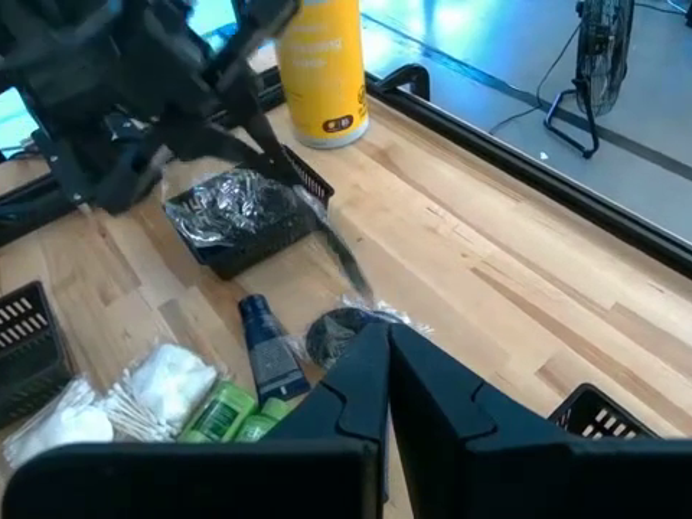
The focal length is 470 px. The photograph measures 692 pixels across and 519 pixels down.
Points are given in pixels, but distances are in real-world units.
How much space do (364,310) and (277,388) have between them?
0.108m

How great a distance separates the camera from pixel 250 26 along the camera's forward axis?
27.6 cm

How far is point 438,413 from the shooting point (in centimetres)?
6.5

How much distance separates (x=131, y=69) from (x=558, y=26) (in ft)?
9.606

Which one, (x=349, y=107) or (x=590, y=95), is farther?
(x=590, y=95)

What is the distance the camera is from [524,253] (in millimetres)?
479

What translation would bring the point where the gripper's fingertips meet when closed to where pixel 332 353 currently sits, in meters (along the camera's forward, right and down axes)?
(0.305, -0.023, 0.065)

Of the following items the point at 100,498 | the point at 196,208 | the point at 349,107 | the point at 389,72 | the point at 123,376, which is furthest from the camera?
the point at 389,72

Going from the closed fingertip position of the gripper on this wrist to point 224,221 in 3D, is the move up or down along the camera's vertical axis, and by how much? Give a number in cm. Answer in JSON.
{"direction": "up", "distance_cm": 5.9}

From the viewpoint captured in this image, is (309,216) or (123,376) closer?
(123,376)

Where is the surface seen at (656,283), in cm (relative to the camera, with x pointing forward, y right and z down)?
(43.8, 29.5, 2.3)

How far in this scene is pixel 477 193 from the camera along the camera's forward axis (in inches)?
21.41

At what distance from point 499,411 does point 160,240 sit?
0.542m

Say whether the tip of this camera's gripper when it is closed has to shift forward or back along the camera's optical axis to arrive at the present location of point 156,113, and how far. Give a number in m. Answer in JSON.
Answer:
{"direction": "forward", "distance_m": 0.172}

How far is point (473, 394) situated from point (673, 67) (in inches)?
110.86

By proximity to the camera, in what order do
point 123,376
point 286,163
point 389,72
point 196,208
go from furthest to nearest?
point 389,72 → point 196,208 → point 123,376 → point 286,163

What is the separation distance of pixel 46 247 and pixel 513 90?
7.212ft

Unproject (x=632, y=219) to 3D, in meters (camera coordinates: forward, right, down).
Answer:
(0.473, 0.293, -0.040)

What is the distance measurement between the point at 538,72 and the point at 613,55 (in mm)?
543

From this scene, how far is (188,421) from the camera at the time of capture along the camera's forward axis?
1.277 ft

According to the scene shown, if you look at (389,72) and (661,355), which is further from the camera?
(389,72)

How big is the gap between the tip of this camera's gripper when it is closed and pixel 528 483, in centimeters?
6.7

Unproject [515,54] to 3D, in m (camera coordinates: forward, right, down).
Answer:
(2.459, 0.898, -1.088)

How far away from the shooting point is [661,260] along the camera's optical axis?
45.1cm

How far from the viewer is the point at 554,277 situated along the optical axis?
45.5 cm

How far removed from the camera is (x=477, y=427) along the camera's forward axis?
6.0 cm

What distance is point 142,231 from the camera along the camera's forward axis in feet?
1.844
